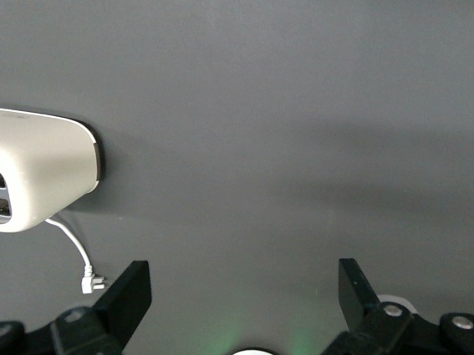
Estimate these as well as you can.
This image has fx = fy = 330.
### In the direction the gripper is pointing, how far off is the white appliance located at (x=38, y=174)?
Options: 26 cm | 6 cm | 56 cm | 12 cm
26 cm

### teleop check: sideways distance from claw to the white appliance located at (x=38, y=174)?
Options: left by 29 cm | right by 29 cm
left by 29 cm

